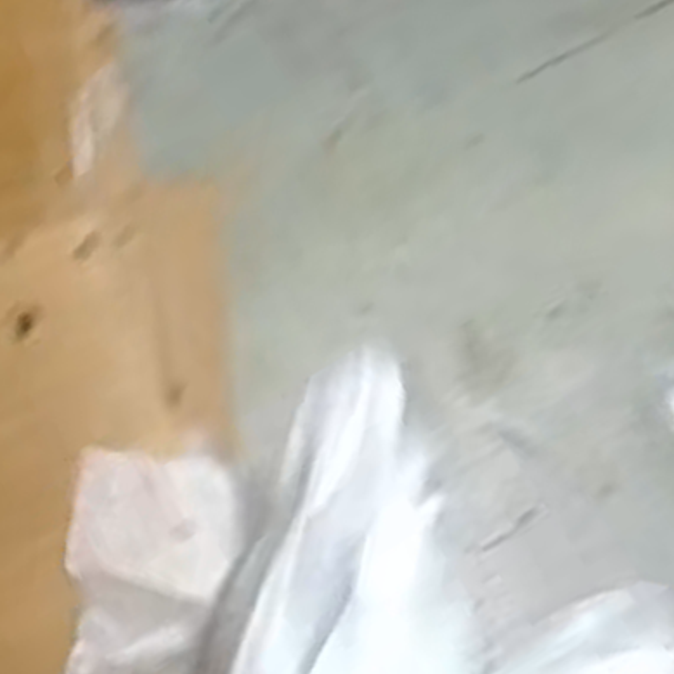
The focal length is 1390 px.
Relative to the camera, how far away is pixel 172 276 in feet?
3.629

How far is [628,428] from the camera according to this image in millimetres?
1206

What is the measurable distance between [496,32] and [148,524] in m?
0.674

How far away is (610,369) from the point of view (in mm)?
1216

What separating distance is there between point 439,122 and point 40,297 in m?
0.523

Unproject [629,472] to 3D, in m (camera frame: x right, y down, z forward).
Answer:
(0.242, 0.109, 1.198)

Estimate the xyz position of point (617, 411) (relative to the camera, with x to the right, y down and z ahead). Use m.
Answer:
(0.236, 0.060, 1.211)

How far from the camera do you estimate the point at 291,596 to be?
2.011 ft

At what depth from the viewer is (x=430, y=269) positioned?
1.213 metres

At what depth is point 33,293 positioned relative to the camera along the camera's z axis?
2.692ft

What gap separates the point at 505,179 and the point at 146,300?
348mm

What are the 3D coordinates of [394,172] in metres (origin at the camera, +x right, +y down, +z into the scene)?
(0.051, -0.146, 1.226)

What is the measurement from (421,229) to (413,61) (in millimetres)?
158

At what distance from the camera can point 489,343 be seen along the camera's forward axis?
120.7cm

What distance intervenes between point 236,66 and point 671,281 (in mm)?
439

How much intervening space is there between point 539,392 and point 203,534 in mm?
490

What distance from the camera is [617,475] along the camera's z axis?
1.196 m

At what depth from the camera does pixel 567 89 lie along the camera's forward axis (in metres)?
1.257
